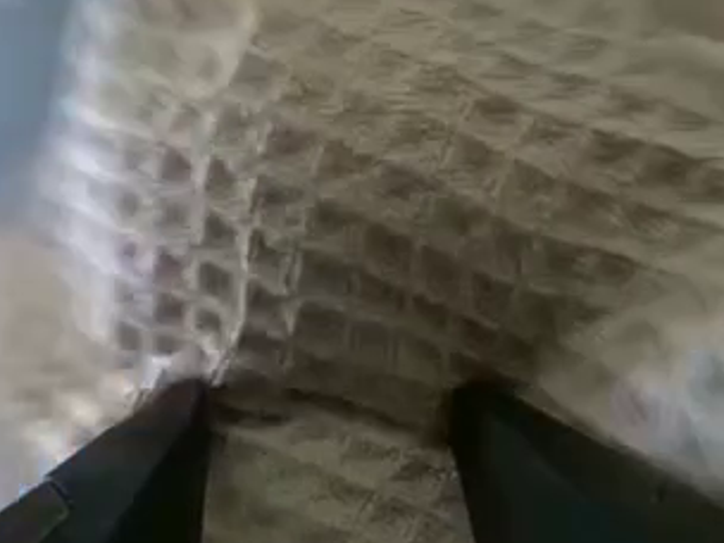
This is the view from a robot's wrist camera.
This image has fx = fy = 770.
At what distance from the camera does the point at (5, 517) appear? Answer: Close to 0.062 metres.
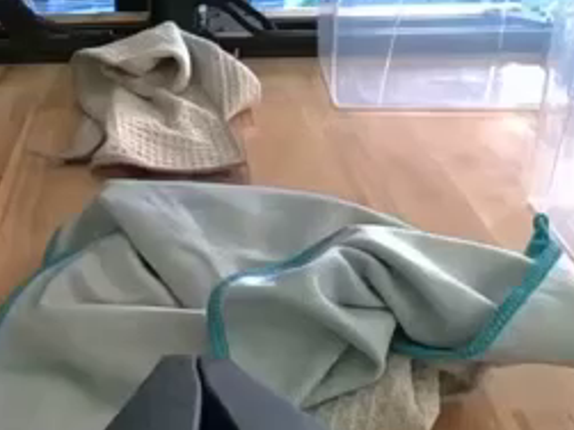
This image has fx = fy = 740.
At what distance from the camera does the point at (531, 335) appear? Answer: Close to 0.308 metres.
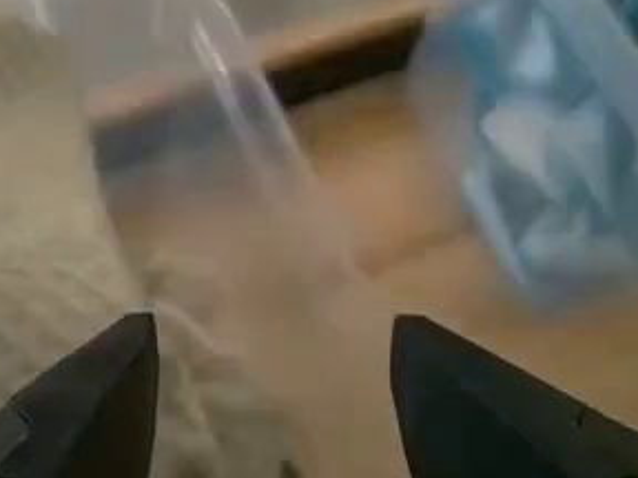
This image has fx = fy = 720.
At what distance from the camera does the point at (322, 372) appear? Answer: Close to 0.324 metres.
